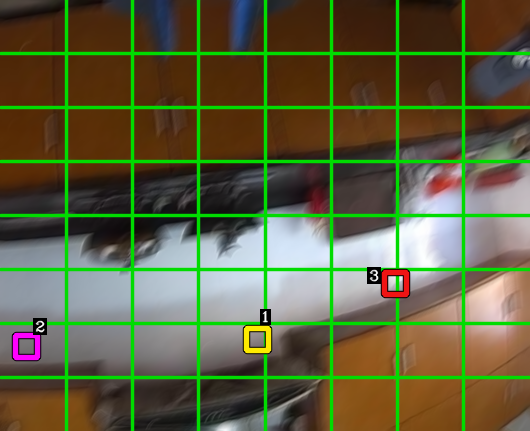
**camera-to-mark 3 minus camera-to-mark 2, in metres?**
0.59 meters

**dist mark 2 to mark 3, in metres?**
1.93 meters

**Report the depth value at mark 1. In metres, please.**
1.95 meters

